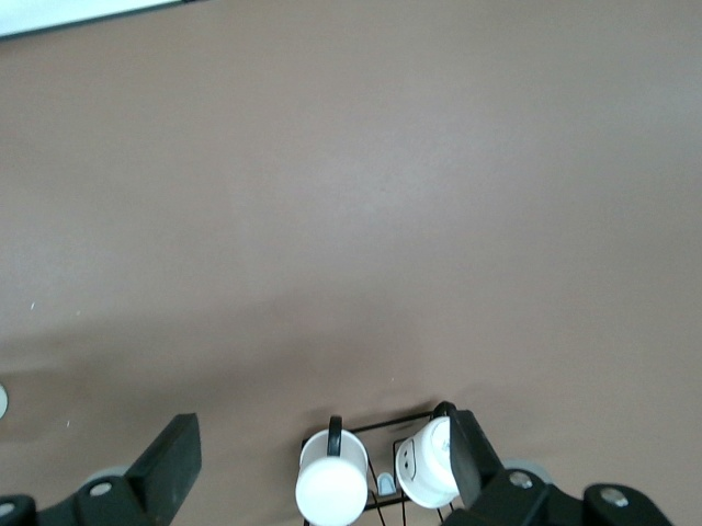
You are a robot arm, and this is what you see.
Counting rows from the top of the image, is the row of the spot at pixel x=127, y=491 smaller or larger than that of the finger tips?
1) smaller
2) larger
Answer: 2
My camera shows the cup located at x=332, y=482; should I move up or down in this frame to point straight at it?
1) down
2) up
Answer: 1
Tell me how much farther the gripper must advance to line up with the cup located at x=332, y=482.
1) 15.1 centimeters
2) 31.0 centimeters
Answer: 2
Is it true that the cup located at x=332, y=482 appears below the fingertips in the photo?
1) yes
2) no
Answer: 1
